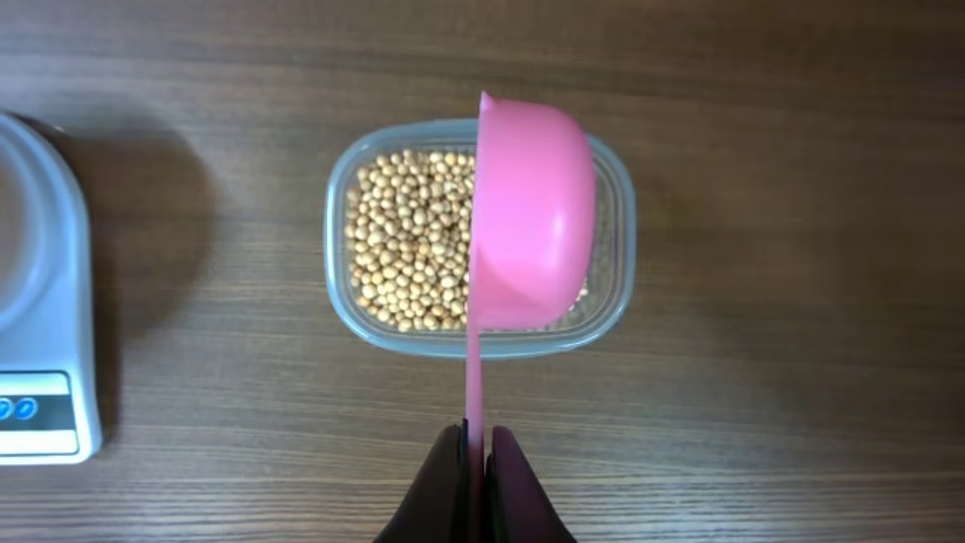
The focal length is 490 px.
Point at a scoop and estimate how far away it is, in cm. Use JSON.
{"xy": [534, 198], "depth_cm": 10.4}
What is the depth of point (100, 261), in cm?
31.0
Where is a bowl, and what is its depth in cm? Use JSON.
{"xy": [447, 134], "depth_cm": 24.9}
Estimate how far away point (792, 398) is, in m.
0.34
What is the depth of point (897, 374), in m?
0.34
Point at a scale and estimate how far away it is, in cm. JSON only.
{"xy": [49, 401], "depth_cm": 29.3}
